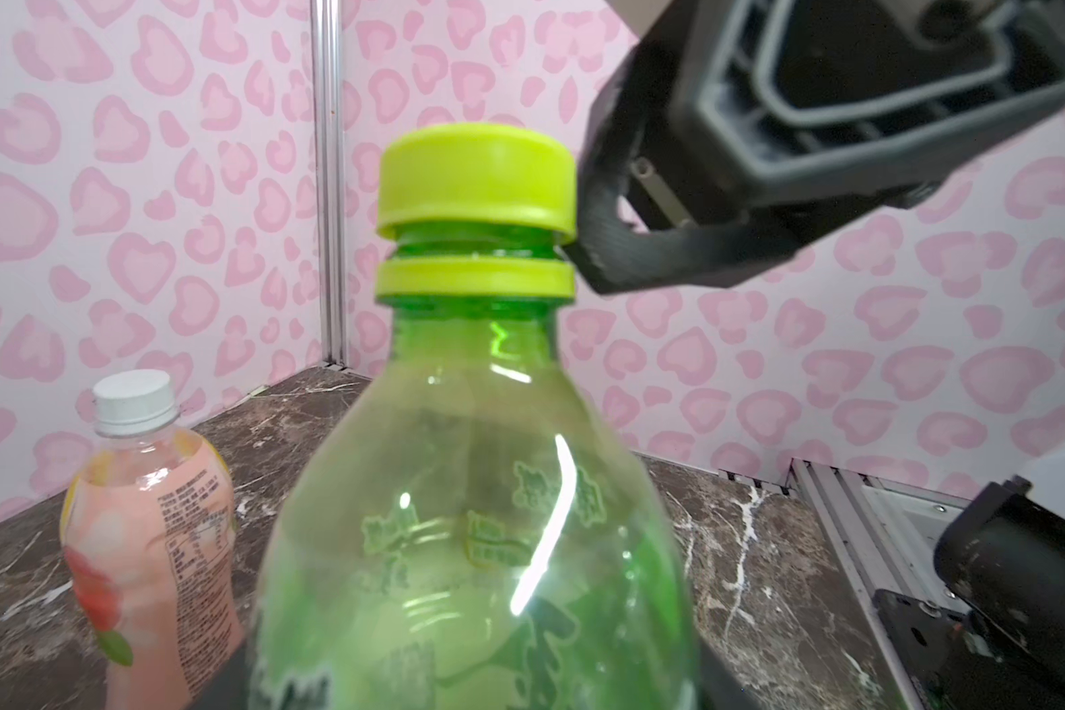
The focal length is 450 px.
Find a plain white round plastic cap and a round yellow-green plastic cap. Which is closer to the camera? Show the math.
Plain white round plastic cap: pixel (135, 405), depth ≈ 20.0 cm
Round yellow-green plastic cap: pixel (463, 172), depth ≈ 5.8 cm
Depths: 5.8 < 20.0
Closer to the camera: round yellow-green plastic cap
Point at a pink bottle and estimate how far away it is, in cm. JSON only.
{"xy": [149, 525], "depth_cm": 20.0}
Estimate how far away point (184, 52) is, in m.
0.53
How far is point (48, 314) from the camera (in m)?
0.45
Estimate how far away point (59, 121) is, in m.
0.43
